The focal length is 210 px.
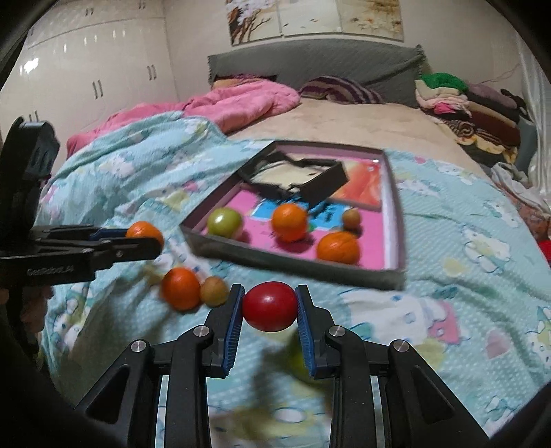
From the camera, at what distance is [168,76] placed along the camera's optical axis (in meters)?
1.985

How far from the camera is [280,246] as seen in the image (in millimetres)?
220

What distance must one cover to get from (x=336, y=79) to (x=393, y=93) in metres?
0.602

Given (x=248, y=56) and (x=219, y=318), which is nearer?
(x=219, y=318)

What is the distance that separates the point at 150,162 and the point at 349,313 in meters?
0.459

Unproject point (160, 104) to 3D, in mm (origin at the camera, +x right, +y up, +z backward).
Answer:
(-594, 708, -866)

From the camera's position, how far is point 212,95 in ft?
3.541

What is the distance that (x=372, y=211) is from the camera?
248 mm

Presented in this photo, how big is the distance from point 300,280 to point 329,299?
2.9 centimetres

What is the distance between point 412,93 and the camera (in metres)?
1.211

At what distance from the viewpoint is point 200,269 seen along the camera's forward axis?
0.204 m

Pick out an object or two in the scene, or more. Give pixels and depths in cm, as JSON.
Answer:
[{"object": "tray", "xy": [296, 260], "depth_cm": 16.8}, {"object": "red fruit", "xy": [270, 305], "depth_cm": 10.0}, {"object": "small brown fruit", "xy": [351, 217], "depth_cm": 21.8}, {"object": "green apple", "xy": [225, 221], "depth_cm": 20.4}]

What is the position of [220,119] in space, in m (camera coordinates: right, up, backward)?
(-0.157, 0.360, -0.574)

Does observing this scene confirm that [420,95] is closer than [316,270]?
No

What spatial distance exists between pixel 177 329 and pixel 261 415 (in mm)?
99

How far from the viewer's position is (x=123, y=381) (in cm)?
4.6

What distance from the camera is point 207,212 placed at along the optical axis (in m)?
0.260

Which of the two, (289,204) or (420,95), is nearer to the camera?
(289,204)
